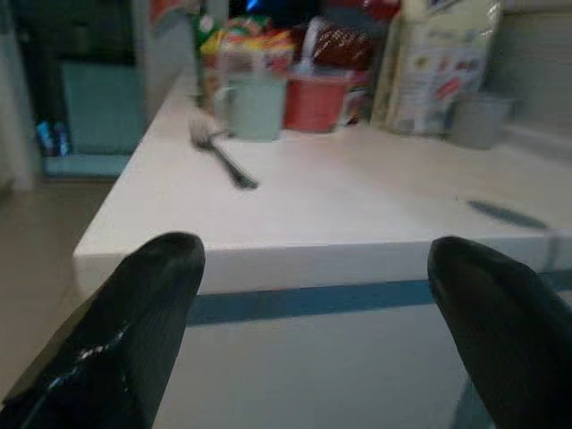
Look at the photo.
So how far is point (204, 212) from point (439, 206)?
Options: 12.1 centimetres | 38.1 centimetres | 67.5 centimetres | 21.5 centimetres
=> 21.5 centimetres
At what distance from the camera does point (273, 187) appear?
Options: 16.1 centimetres | 35.0 centimetres | 76.2 centimetres | 7.4 centimetres
=> 35.0 centimetres
Give me the depth of point (204, 212).
Options: 44.3 centimetres | 28.8 centimetres
=> 28.8 centimetres
Relative to the camera, is point (451, 32) farther off than point (519, 406)?
Options: Yes | No
=> Yes
Is point (152, 413) more distant from the camera than 10 centimetres?
Options: Yes | No
=> No
Distance from camera to point (439, 206): does it exceed 55 centimetres?
Options: No | Yes
=> No
How far away does point (373, 71) sit from the point where this was shot?
Options: 69.7 centimetres | 106.0 centimetres
=> 69.7 centimetres
